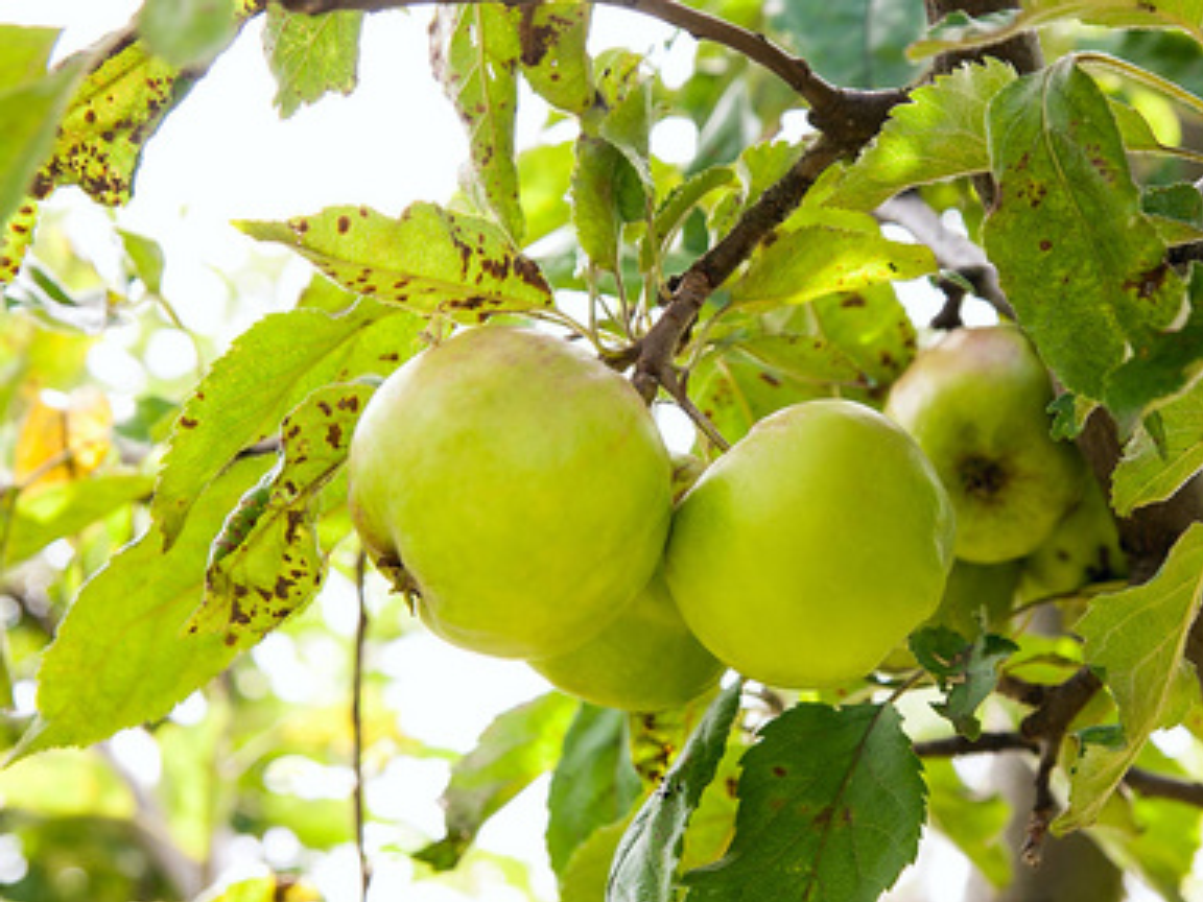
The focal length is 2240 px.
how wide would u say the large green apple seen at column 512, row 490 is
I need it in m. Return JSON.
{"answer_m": 0.076}
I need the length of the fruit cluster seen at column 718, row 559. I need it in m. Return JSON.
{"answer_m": 0.180}
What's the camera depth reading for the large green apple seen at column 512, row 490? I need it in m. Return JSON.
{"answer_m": 0.518}
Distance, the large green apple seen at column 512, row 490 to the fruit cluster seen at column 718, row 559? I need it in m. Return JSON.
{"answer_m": 0.057}
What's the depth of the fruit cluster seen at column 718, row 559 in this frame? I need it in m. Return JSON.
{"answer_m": 0.543}
